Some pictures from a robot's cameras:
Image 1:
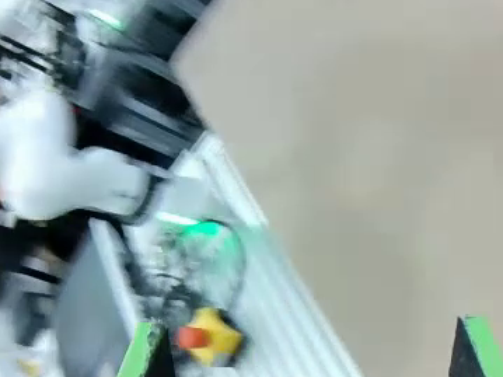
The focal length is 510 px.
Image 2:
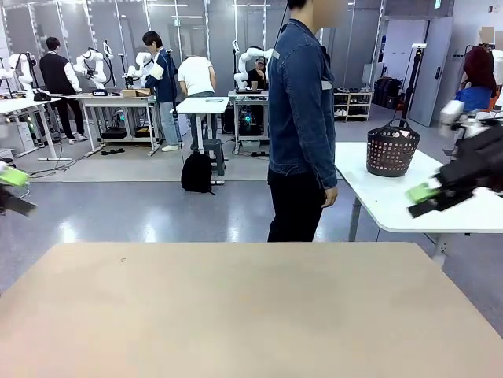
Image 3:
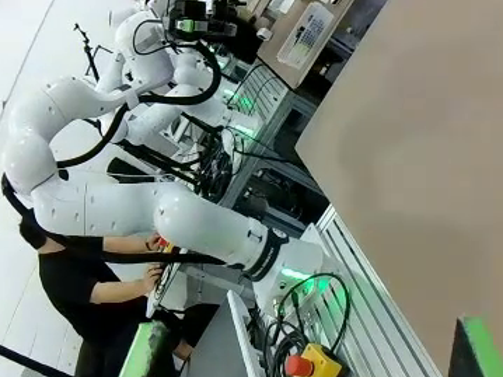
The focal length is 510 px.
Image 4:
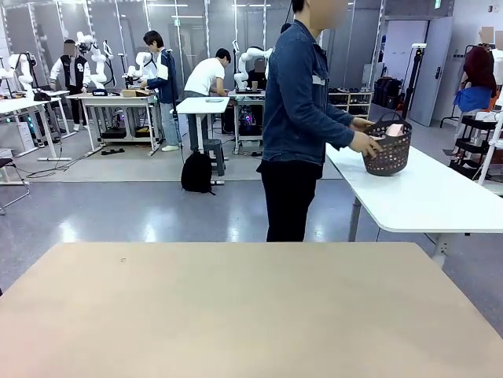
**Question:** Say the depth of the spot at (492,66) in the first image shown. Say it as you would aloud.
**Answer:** Fifty-one centimetres.

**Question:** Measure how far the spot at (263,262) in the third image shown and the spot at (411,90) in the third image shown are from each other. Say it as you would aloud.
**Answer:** Forty-nine centimetres.

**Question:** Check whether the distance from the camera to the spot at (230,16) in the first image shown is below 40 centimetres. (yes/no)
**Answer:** No.

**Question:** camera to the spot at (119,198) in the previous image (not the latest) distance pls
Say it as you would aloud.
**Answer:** One hundred two centimetres.

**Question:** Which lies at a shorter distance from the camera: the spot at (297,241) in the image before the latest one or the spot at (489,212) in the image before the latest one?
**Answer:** The spot at (489,212) in the image before the latest one.

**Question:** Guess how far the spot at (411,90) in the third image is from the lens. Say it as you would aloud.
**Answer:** Eighty-five centimetres.

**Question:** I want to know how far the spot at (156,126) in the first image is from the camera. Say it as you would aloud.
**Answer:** Two hundred forty-eight centimetres.

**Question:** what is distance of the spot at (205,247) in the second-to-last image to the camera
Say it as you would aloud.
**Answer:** One hundred four centimetres.

